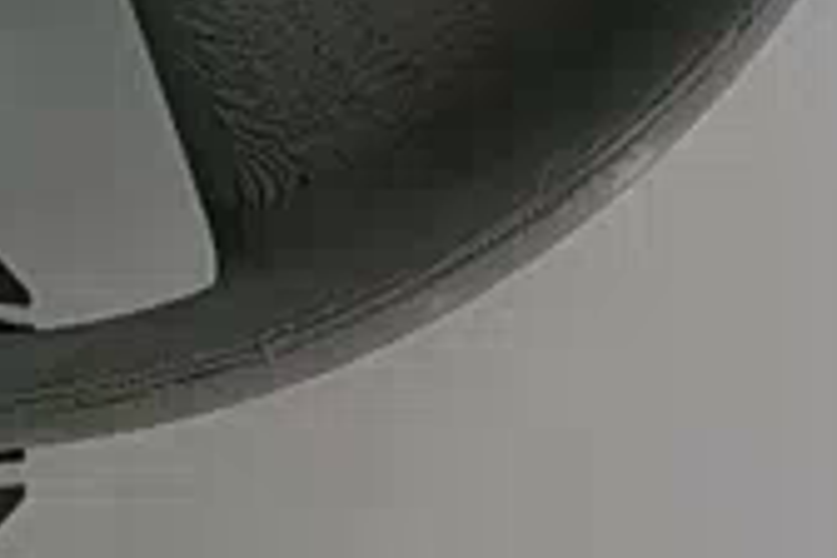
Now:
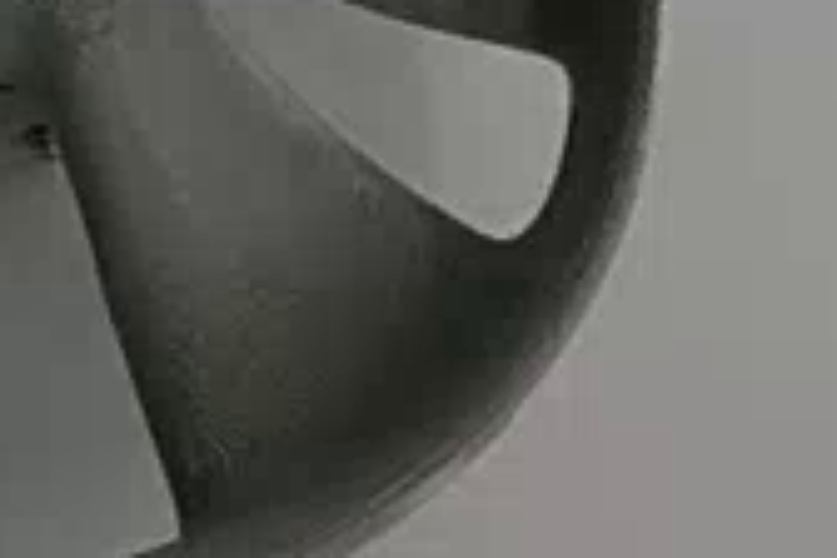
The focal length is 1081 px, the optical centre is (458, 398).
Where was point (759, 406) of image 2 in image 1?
out of view
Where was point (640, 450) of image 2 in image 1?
out of view
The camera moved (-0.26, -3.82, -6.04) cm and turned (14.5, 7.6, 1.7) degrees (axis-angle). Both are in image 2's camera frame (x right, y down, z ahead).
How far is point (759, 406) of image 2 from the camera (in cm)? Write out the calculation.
In image 1: out of view, so can't triangulate
Depth: about 32.3 cm
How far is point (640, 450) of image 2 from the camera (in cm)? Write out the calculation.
In image 1: out of view, so can't triangulate
Depth: about 31.1 cm
